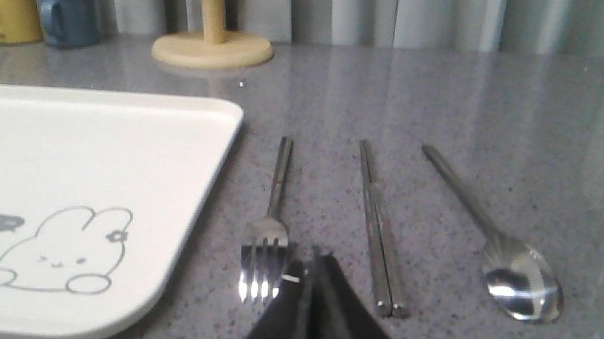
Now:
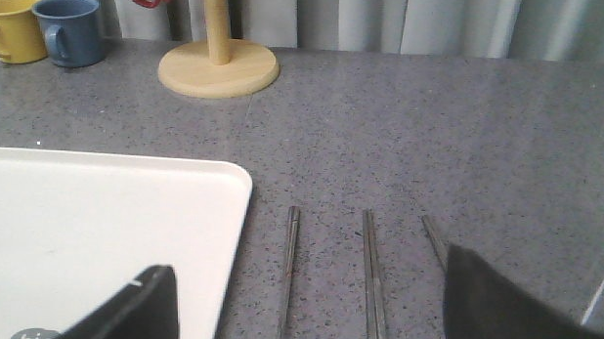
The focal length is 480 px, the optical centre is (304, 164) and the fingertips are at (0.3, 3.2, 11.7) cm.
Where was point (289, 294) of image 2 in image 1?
[281, 194]
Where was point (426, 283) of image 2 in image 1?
[429, 191]
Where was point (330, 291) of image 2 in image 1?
[326, 195]
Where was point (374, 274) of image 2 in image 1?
[373, 180]
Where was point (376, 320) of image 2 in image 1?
[376, 212]
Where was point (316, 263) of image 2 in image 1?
[310, 176]
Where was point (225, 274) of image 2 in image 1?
[210, 174]
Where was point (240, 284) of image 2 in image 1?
[228, 189]
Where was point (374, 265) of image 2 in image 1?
[373, 174]
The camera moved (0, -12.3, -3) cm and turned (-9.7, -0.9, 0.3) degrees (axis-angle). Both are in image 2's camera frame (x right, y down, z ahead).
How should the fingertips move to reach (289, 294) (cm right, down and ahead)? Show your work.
Same point in image 1: (281, 194)
Lens distortion: small
Without the rotation = (281, 194) rotated by (9.7, 0.9, -0.3) degrees = (288, 113)
Disparity in y = 113 − 294 = -181 px
Pixels from centre = 113 − 164 = -51 px
Depth = (focal length × move down − pixels from centre × move ahead) ÷ disparity = (480 × (-12.3) − (-51) × (-3)) ÷ (-181) = (-5904 − 153) ÷ (-181) = -6057 ÷ (-181) = 33.5 cm
Right of the camera = (x − centre x) × depth ÷ focal length = (289 − 304) × 33.5 ÷ 480 = -1.0 cm
Down from the camera = (y − centre y) × depth ÷ focal length = (294 − 164) × 33.5 ÷ 480 = 9.1 cm
Offset = (right, down, depth) − fingertips = (-1.0, 9.1, 33.5) − (0.3, 3.2, 11.7) = (-1.3, 5.9, 21.8) cm
If I closed now, would that point be between the fingertips? no
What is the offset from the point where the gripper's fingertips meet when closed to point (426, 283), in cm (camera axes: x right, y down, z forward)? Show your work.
Same point in image 1: (429, 191)
Lens distortion: small
Without the rotation = (429, 191) rotated by (9.7, 0.9, -0.3) degrees = (438, 109)
Disparity in y = 109 − 283 = -174 px
Pixels from centre = 109 − 164 = -55 px
Depth = (focal length × move down − pixels from centre × move ahead) ÷ disparity = (480 × (-12.3) − (-55) × (-3)) ÷ (-174) = (-5904 − 165) ÷ (-174) = -6069 ÷ (-174) = 34.9 cm
Right of the camera = (x − centre x) × depth ÷ focal length = (426 − 304) × 34.9 ÷ 480 = 8.9 cm
Down from the camera = (y − centre y) × depth ÷ focal length = (283 − 164) × 34.9 ÷ 480 = 8.7 cm
Offset = (right, down, depth) − fingertips = (8.9, 8.7, 34.9) − (0.3, 3.2, 11.7) = (8.6, 5.5, 23.2) cm
If I closed now, would that point be between the fingertips? no
